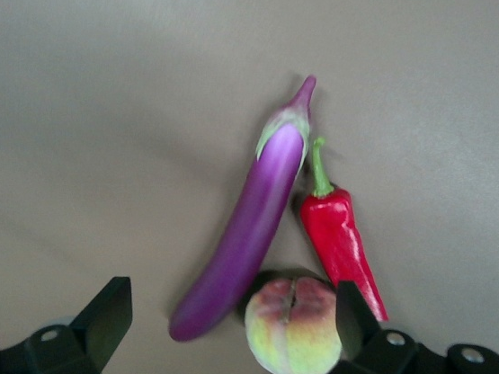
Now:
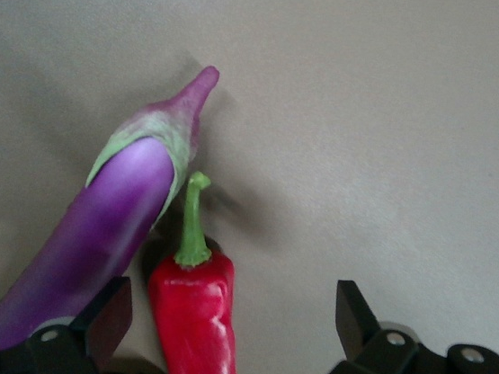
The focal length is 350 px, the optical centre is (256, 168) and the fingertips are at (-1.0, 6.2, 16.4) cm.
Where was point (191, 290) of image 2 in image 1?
[327, 209]
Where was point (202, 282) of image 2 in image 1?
[332, 203]
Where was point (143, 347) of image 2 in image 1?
[300, 259]
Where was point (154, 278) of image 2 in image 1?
[303, 207]
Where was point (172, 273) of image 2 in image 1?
[313, 202]
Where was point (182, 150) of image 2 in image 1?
[305, 127]
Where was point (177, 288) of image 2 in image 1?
[318, 209]
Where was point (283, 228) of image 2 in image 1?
[378, 166]
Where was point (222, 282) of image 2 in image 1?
[345, 201]
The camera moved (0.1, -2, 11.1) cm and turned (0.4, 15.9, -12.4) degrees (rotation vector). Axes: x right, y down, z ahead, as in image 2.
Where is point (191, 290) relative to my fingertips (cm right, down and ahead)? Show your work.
Same point in image 1: (327, 209)
Lens distortion: small
With the camera's turn undone = (327, 209) rotated by (-0.4, -15.9, 12.4) degrees = (219, 215)
Shift in y = 215 - 290 = -75 px
Pixels from centre = 215 - 168 = 47 px
Depth = (focal length * move down - pixels from centre * move ahead) / shift = (350 * (-2) - 47 * 11.1) / (-75) = (-700 - 521.7) / (-75) = -1221.7 / (-75) = 16.3 cm
Right of the camera = (x - centre x) * depth / focal length = (191 - 256) * 16.3 / 350 = -3.0 cm
Down from the camera = (y - centre y) * depth / focal length = (290 - 168) * 16.3 / 350 = 5.7 cm
Offset = (right, down, depth) - fingertips = (-3.0, 5.7, 16.3) - (-1.0, 6.2, 16.4) = (-2.0, -0.5, -0.1) cm
Would closing now pinch that exact spot? yes
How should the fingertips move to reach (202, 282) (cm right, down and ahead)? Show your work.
Same point in image 1: (332, 203)
Lens distortion: small
With the camera's turn undone = (332, 203) rotated by (-0.4, -15.9, 12.4) degrees = (225, 210)
Shift in y = 210 - 282 = -72 px
Pixels from centre = 210 - 168 = 42 px
Depth = (focal length * move down - pixels from centre * move ahead) / shift = (350 * (-2) - 42 * 11.1) / (-72) = (-700 - 466.2) / (-72) = -1166.2 / (-72) = 16.2 cm
Right of the camera = (x - centre x) * depth / focal length = (202 - 256) * 16.2 / 350 = -2.5 cm
Down from the camera = (y - centre y) * depth / focal length = (282 - 168) * 16.2 / 350 = 5.3 cm
Offset = (right, down, depth) - fingertips = (-2.5, 5.3, 16.2) - (-1.0, 6.2, 16.4) = (-1.5, -0.9, -0.2) cm
Would closing now pinch that exact spot? yes
